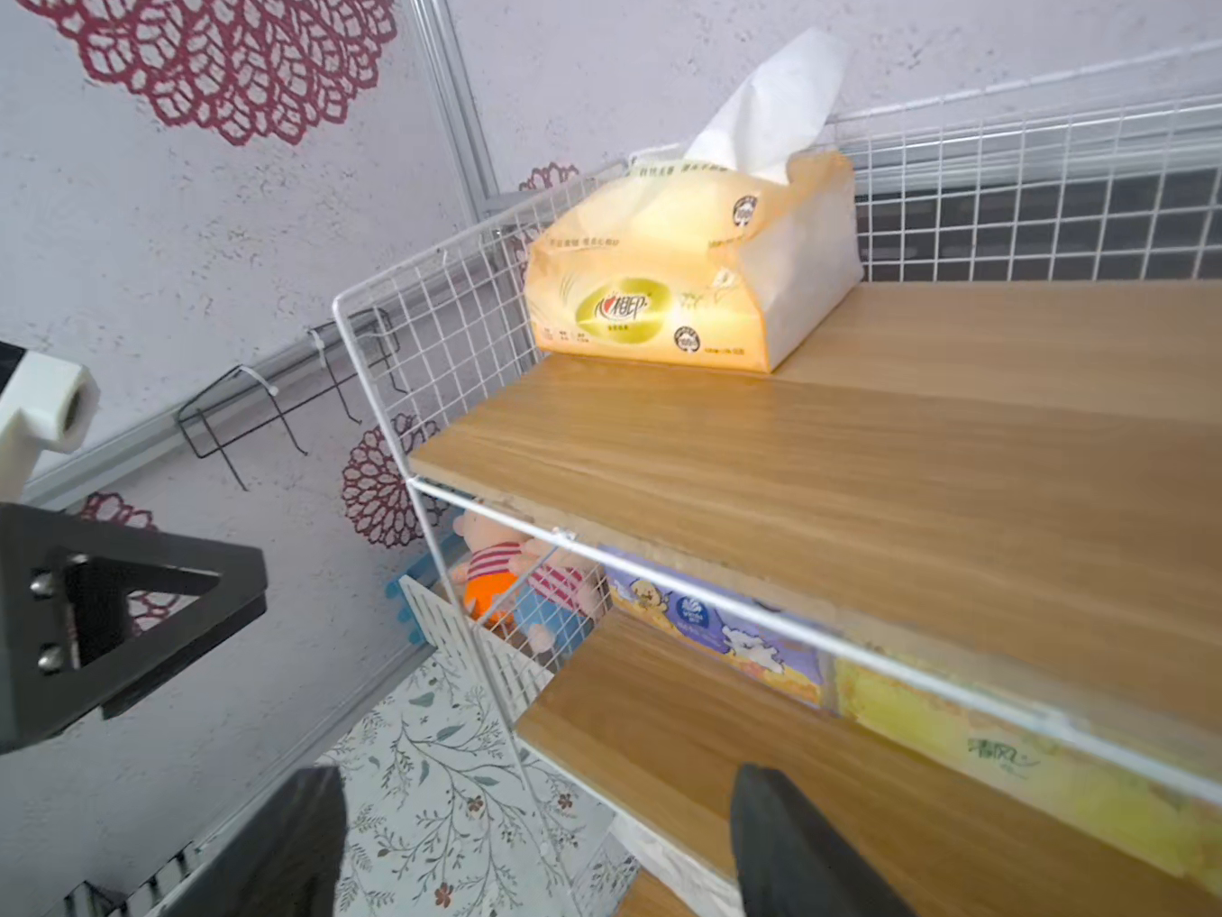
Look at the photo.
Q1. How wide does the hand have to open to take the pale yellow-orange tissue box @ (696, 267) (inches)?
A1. 3.3 inches

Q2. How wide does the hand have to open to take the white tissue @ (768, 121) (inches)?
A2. 1.5 inches

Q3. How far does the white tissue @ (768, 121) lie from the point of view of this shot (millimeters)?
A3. 255 millimeters

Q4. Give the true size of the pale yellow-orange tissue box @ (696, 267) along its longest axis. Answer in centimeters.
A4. 15.0 centimeters

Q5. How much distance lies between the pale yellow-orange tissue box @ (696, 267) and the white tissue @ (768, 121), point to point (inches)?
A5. 2.9 inches

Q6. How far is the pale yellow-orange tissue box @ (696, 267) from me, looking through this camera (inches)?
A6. 9.4 inches

